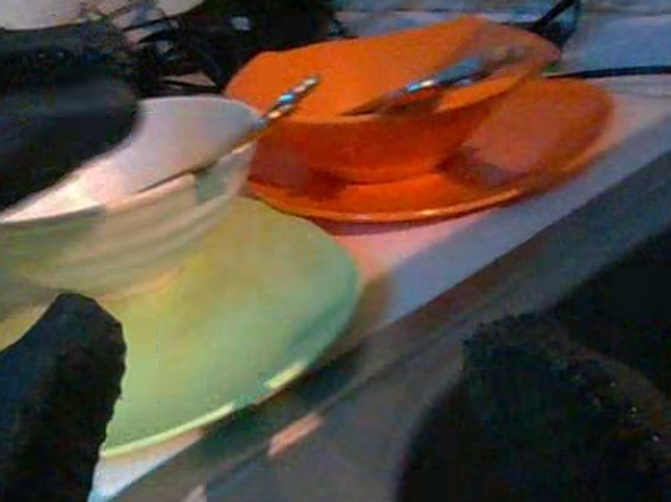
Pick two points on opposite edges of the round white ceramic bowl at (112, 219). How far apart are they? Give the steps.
Physical size ≈ 12.7 cm
Edges: (29, 279), (256, 116)
Size in the image = √((256 − 29)² + (279 − 116)²) = 279 px
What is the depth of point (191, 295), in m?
0.275
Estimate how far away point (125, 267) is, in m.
0.256
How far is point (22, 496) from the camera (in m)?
0.066
